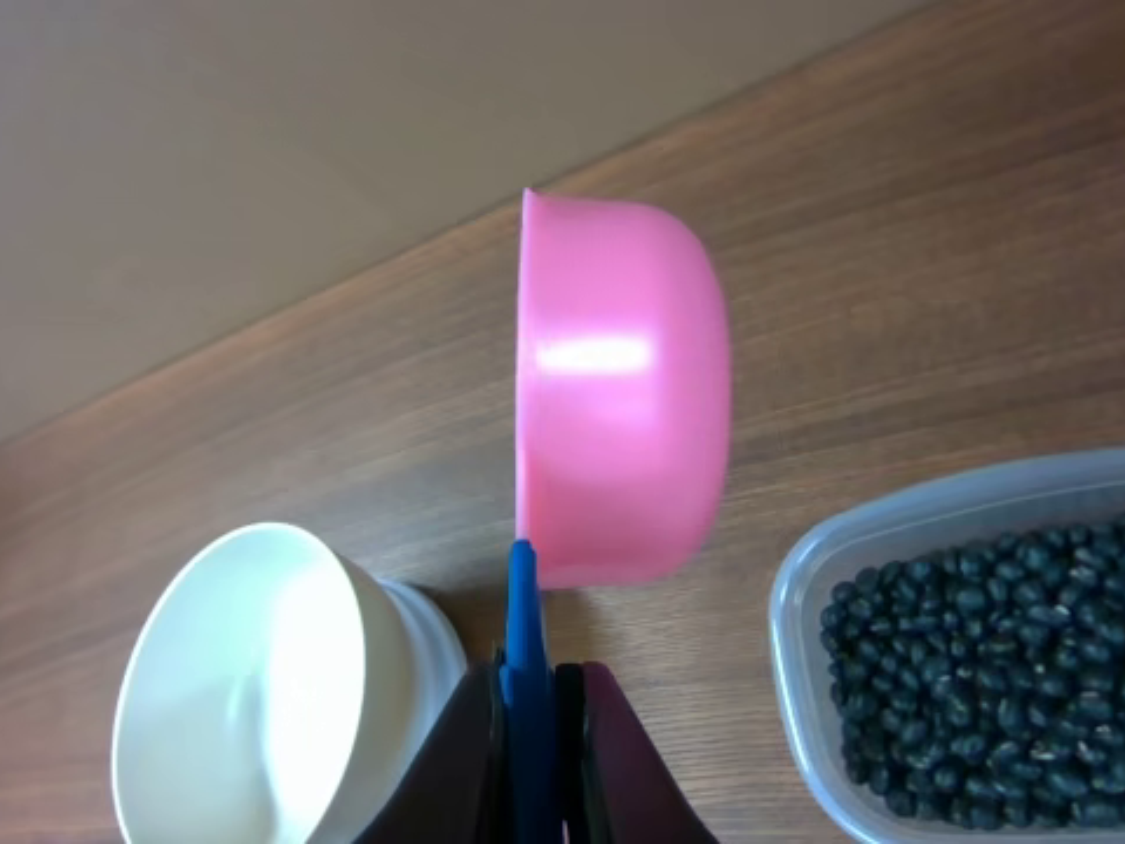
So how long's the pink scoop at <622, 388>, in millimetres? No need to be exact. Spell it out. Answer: sixty-one millimetres
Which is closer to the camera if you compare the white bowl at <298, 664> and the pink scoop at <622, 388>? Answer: the pink scoop
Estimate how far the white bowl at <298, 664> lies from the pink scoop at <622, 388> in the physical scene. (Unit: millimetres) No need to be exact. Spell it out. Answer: three hundred seventy-five millimetres
